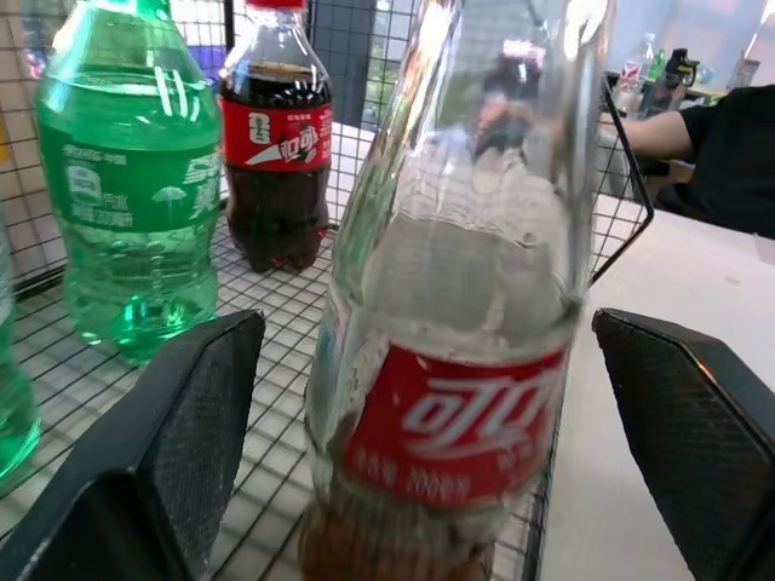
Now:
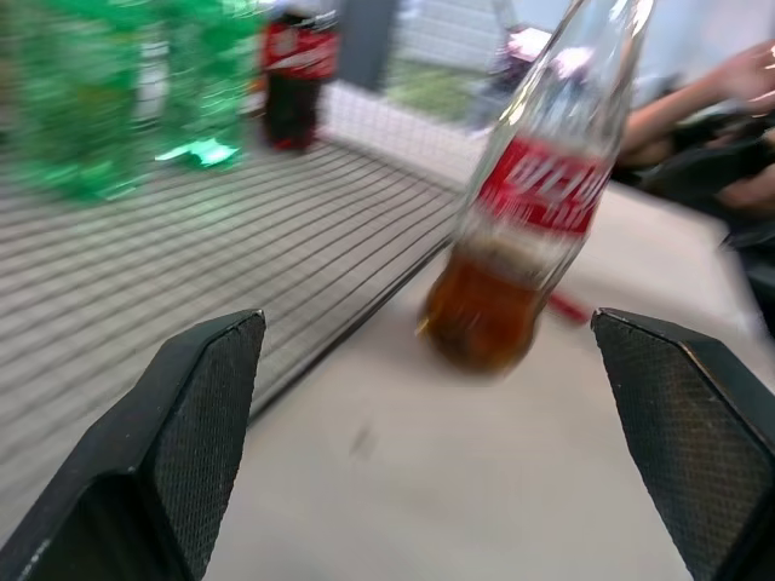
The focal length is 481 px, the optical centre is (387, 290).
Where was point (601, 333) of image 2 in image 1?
on the gripper
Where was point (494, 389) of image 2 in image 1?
out of view
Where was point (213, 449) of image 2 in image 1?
on the gripper
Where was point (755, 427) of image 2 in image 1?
on the gripper
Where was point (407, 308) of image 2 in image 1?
out of view
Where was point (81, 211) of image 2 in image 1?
out of view
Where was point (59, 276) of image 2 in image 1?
out of view
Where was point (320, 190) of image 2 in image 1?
hidden
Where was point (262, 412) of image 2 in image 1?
out of view
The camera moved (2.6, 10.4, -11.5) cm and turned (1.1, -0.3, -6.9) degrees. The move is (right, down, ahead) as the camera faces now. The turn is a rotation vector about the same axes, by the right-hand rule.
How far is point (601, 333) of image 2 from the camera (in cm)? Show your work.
Same point in image 1: it moves with the camera, so can't triangulate
Depth by eye ≈ 9.7 cm
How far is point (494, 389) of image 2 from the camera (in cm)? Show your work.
Same point in image 1: out of view, so can't triangulate
Depth by eye ≈ 22.0 cm
